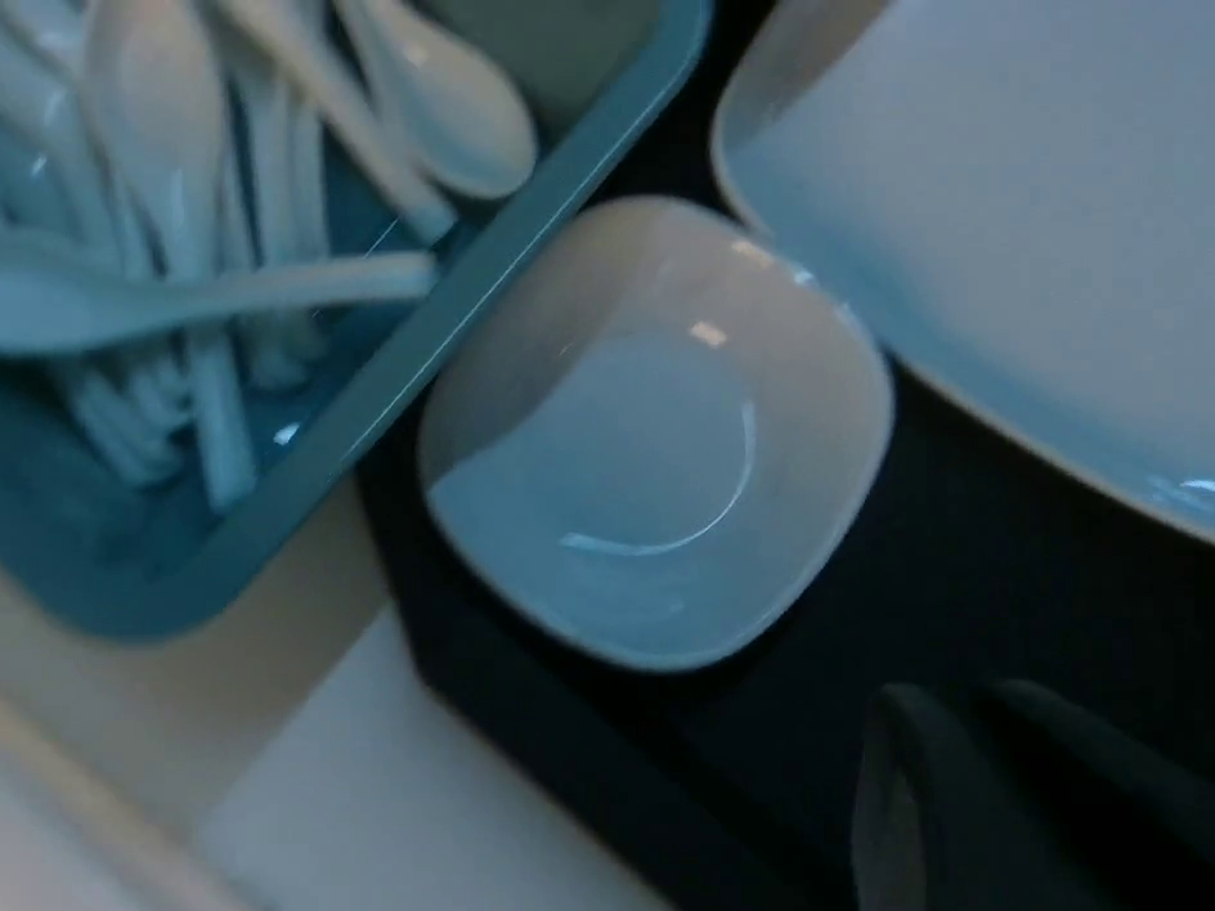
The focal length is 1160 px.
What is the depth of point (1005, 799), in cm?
9.4
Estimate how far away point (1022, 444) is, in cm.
34.4
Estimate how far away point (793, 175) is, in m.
0.36
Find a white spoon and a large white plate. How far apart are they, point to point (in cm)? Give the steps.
White spoon: at (445, 94), depth ≈ 37.8 cm
Large white plate: at (1029, 178), depth ≈ 36.4 cm
Gap in the image plane ≈ 18.5 cm
Depth gap = 37.8 − 36.4 = 1.4 cm
Straight-line distance = √(gap in the image plane² + depth gap²) = √(18.5² + 1.4²) = 18.6 cm
